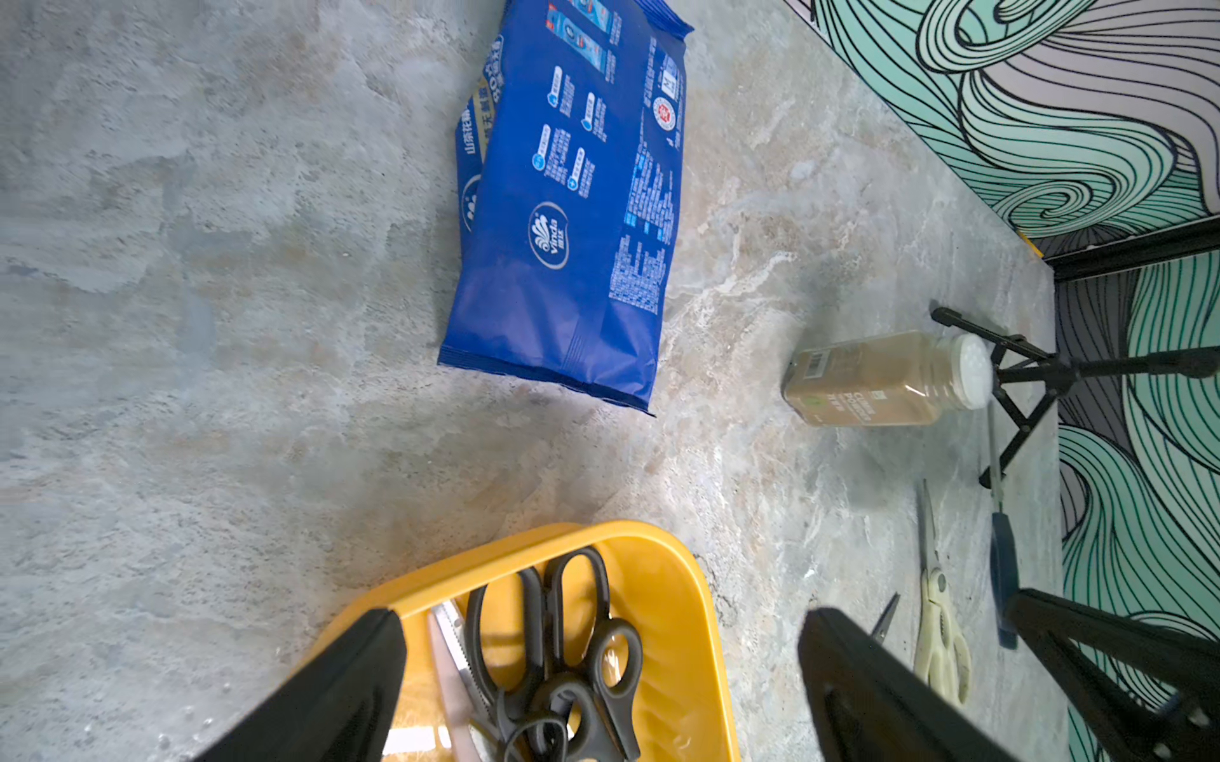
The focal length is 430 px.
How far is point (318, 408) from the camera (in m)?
0.17
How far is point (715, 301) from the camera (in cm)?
28.6
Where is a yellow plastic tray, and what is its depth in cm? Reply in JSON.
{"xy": [658, 585], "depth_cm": 19.6}
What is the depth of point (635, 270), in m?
0.22
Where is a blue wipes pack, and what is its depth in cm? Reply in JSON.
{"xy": [569, 125], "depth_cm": 19.5}
